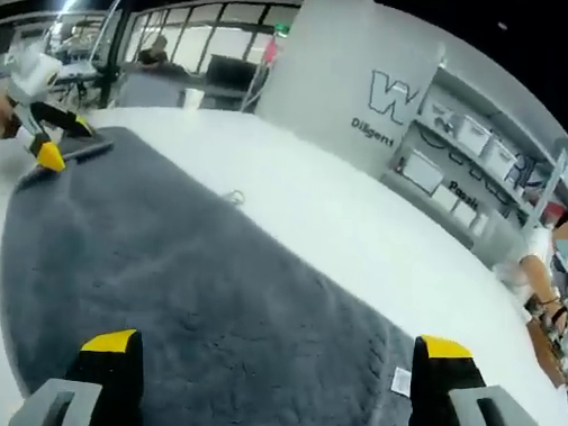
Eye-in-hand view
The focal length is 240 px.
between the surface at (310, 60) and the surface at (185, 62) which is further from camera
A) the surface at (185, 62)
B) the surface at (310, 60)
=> A
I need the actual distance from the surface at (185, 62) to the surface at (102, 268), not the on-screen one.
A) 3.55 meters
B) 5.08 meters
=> B
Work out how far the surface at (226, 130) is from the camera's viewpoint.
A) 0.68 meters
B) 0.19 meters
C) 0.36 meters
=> A
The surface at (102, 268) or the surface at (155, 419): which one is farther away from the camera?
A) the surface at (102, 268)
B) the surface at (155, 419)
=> A
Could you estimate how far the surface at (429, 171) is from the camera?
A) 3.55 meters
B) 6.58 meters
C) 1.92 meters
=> C
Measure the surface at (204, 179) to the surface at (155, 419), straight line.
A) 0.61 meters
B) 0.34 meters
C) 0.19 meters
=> B
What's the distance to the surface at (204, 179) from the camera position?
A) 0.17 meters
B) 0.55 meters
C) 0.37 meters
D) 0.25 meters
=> C
